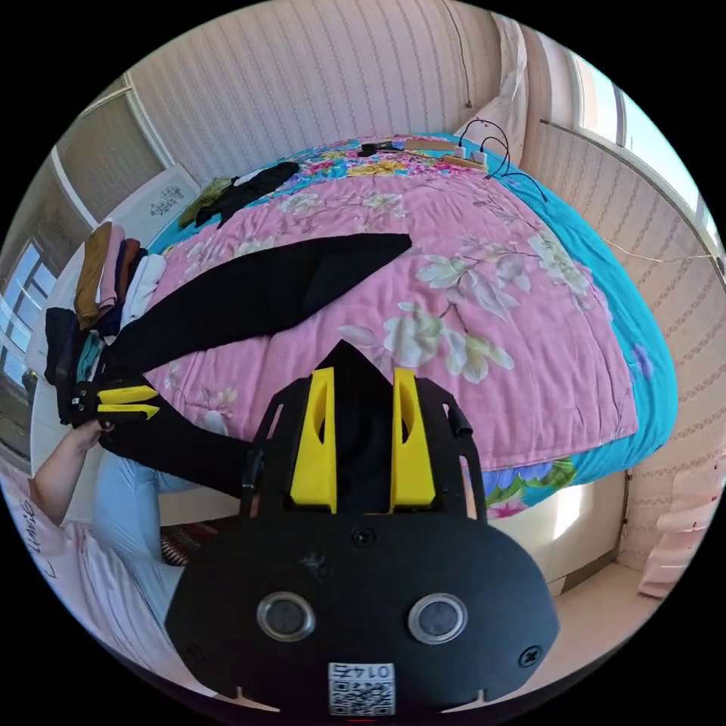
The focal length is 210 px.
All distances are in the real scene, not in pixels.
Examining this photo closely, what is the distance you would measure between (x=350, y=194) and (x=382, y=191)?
6.9cm

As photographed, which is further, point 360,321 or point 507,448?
point 360,321

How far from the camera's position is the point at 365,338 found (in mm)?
214

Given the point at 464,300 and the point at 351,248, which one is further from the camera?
the point at 351,248

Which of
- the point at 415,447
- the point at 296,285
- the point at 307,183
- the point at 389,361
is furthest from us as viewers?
the point at 307,183

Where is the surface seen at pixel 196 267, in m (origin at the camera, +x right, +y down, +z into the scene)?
(-0.414, -0.252, 0.390)

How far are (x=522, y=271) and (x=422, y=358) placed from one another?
0.647ft

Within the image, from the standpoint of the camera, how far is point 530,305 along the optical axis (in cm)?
19.6

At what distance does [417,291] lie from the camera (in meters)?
0.232

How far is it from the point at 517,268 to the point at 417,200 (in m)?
0.237

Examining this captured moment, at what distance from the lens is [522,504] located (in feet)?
0.496

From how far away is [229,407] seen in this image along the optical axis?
0.212 m

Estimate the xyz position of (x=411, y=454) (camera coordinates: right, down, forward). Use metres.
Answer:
(0.017, 0.030, 0.070)

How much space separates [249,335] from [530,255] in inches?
16.15

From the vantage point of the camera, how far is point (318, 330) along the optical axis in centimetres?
22.8

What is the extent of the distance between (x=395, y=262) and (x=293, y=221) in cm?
26.3

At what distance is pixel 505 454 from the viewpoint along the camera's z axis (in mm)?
145

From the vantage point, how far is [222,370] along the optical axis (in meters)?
0.237

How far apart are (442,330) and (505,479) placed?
0.153m

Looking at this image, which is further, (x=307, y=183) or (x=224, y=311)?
(x=307, y=183)

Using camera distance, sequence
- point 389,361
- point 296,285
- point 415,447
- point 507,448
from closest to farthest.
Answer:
point 415,447
point 507,448
point 389,361
point 296,285

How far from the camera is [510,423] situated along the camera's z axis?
0.500ft

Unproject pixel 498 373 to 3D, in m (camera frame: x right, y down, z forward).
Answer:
(0.123, 0.004, 0.171)
